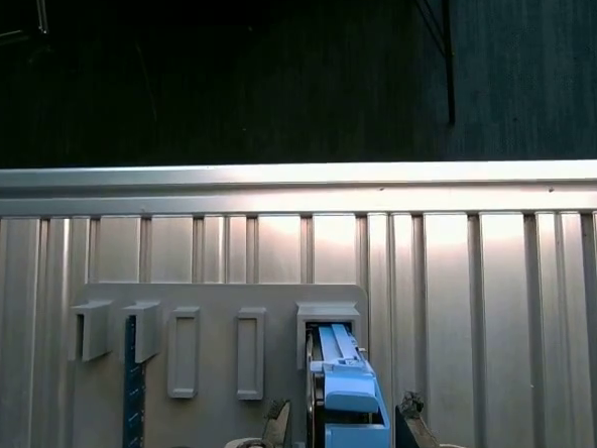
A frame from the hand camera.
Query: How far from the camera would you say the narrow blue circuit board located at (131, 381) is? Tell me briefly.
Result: The narrow blue circuit board located at (131, 381) sits about 258 mm away.
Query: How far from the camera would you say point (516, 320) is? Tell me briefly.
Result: Point (516, 320) sits about 281 mm away.
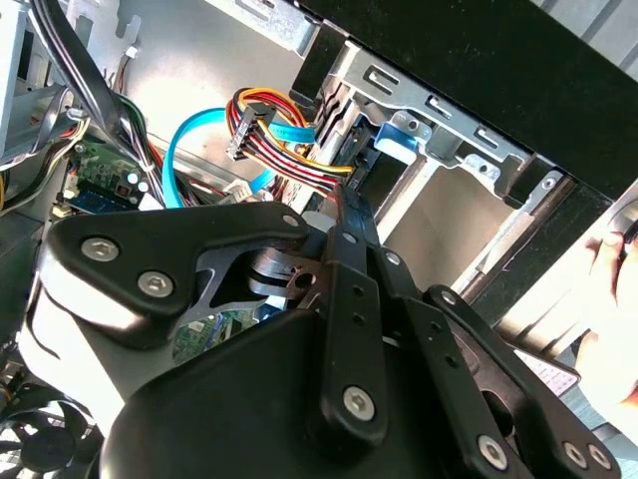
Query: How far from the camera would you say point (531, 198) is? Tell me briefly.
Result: Point (531, 198) sits about 156 mm away.
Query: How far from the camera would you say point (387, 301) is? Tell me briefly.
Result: Point (387, 301) sits about 106 mm away.
